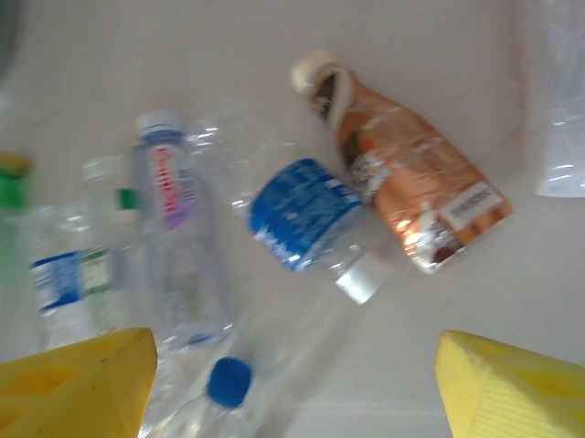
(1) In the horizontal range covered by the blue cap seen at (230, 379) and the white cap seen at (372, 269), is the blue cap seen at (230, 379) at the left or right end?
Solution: left
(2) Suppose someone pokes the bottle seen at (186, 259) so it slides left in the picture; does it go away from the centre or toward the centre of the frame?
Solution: away from the centre
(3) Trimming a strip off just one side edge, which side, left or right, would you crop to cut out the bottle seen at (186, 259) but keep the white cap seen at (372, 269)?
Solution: left
